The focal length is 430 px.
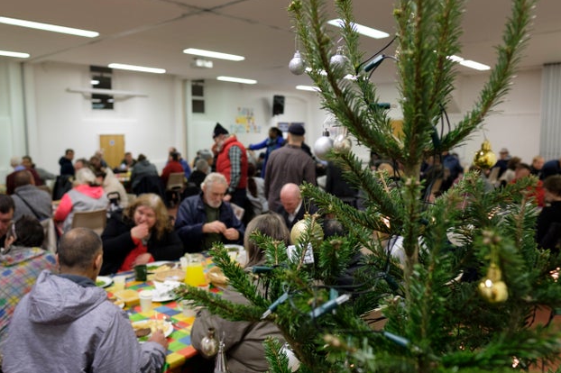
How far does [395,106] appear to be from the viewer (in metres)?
0.67

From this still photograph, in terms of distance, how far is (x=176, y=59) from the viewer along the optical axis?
9.49 meters

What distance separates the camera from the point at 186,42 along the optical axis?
767 cm

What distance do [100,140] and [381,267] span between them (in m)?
11.9

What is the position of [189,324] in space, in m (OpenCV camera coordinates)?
(-0.48, 0.74, 2.30)

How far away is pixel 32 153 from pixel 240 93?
696 cm

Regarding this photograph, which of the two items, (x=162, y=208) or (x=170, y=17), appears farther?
(x=170, y=17)

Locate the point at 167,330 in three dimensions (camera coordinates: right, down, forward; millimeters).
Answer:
(-576, 732, 2196)

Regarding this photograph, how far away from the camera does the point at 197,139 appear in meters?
13.7

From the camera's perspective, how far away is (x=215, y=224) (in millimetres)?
3801

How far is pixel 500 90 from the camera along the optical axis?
64 cm

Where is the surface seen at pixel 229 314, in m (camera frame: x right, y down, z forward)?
(-0.08, 0.19, 0.65)

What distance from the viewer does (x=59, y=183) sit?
7938 millimetres

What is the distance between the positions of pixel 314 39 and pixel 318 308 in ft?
1.28

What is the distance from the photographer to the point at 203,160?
766cm

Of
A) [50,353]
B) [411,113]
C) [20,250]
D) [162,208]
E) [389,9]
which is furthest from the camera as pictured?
[389,9]

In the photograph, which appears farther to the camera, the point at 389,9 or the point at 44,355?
the point at 389,9

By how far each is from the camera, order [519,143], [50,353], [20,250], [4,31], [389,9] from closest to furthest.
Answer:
[50,353] → [20,250] → [389,9] → [4,31] → [519,143]

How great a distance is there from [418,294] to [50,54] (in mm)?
10116

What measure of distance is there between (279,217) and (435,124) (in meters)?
1.75

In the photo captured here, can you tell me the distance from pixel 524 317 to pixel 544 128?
480 inches

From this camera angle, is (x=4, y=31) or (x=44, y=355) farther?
(x=4, y=31)

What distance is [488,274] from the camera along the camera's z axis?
511 mm
